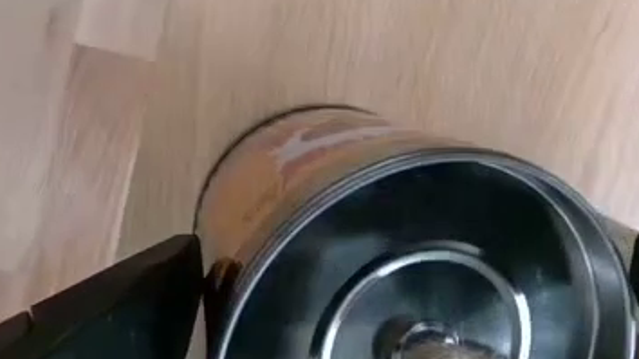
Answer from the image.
gripper lateral delta to the silver cup holder at (417, 307)	left: 3 mm
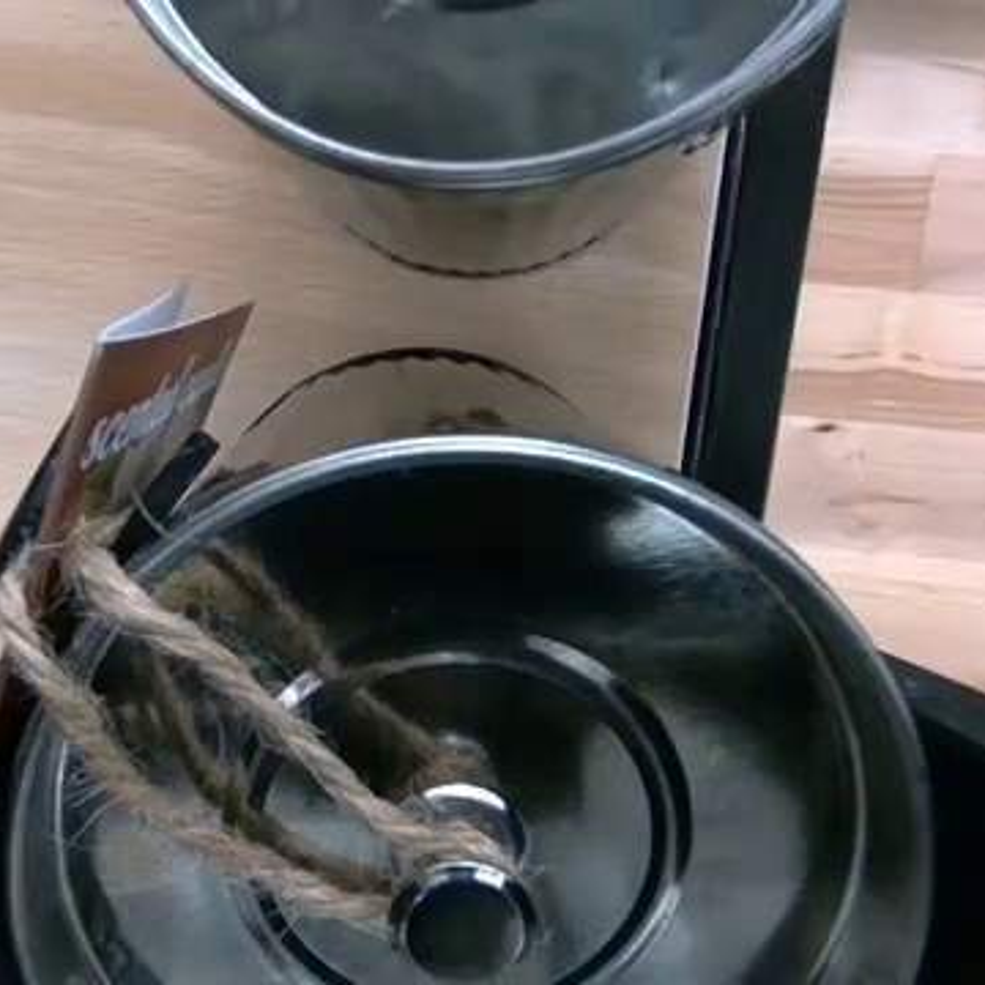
gripper lateral delta to the silver cup-like holder at (570, 682)	right: 8 mm
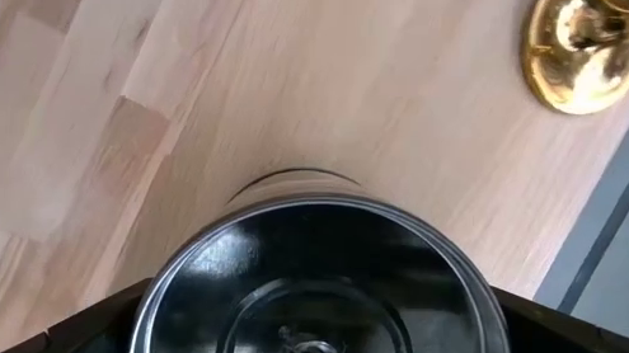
gripper lateral delta to the silver cup holder at (314, 325)	left: 3 mm
